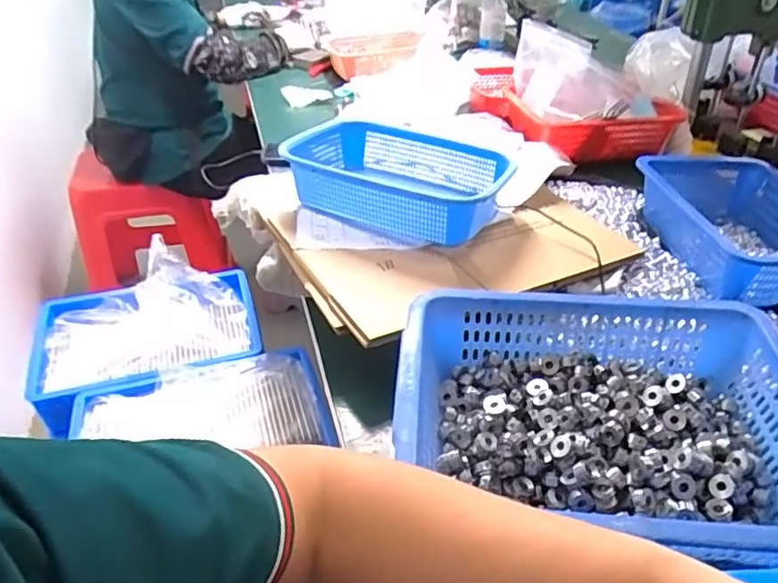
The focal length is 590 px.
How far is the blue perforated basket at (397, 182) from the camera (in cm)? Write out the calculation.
Endpoints: (279, 154), (496, 209)
Actual size ≈ 30.7 cm
Size in pixels = √((496 - 279)² + (209 - 154)²) = 224 px
Depth = focal length × actual size / size in pixels = 590 × 30.7 / 224 = 80.9 cm
